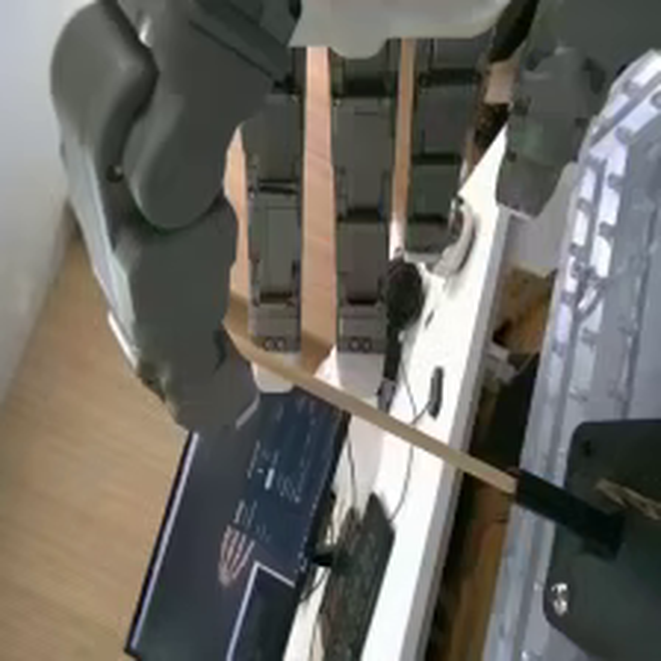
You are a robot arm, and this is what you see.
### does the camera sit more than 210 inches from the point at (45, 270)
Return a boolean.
False

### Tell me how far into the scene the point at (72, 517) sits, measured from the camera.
92.9 inches

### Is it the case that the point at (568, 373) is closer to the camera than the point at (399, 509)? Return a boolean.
True

